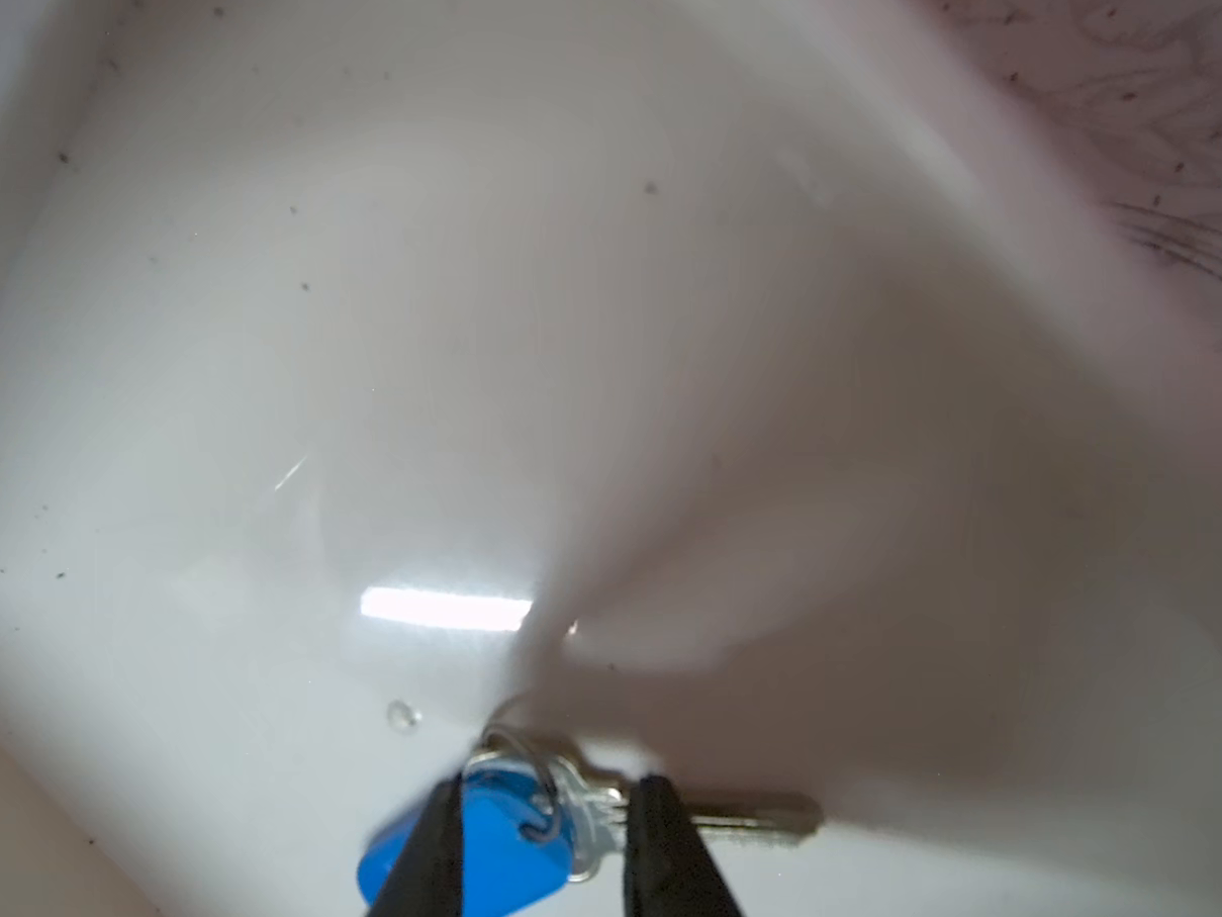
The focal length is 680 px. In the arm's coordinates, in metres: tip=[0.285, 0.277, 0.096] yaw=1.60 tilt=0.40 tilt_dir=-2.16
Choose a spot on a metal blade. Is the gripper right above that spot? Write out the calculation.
Metal blade: at (752, 819)
Where the gripper would land: (577, 769)
Gap right in the picture ≈ 0.026 m
Gap up in the picture ≈ -0.003 m
Picture right, in the arm's axes = (cos(yaw), sin(yaw)) = (cos(1.60), sin(1.60)) = (-0.029, 1.000)
Picture up, in the arm's axes = (-sin(yaw), cos(yaw)) = (-1.000, -0.029)
Move = gap right * picture right + gap up * picture up = 0.026 * (-0.029, 1.000) + (-0.003) * (-1.000, -0.029) = (0.002, 0.026) m
New position = tip + move = (0.285, 0.277) + (0.002, 0.026) = (0.287, 0.303) m
Distance to move = sqrt(0.002^2 + 0.026^2) = 0.026 m
Lined up (within 0.02 m)? 0.026 >= 0.02, so no
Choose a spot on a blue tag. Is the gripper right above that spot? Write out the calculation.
Blue tag: at (499, 850)
Where the gripper would land: (577, 769)
Gap right in the picture ≈ -0.011 m
Gap up in the picture ≈ -0.014 m
Picture right, in the arm's axes = (cos(yaw), sin(yaw)) = (cos(1.60), sin(1.60)) = (-0.029, 1.000)
Picture up, in the arm's axes = (-sin(yaw), cos(yaw)) = (-1.000, -0.029)
Move = gap right * picture right + gap up * picture up = -0.011 * (-0.029, 1.000) + (-0.014) * (-1.000, -0.029) = (0.014, -0.011) m
New position = tip + move = (0.285, 0.277) + (0.014, -0.011) = (0.299, 0.266) m
Distance to move = sqrt(0.014^2 + (-0.011)^2) = 0.018 m
Lined up (within 0.02 m)? 0.018 < 0.02, so yes
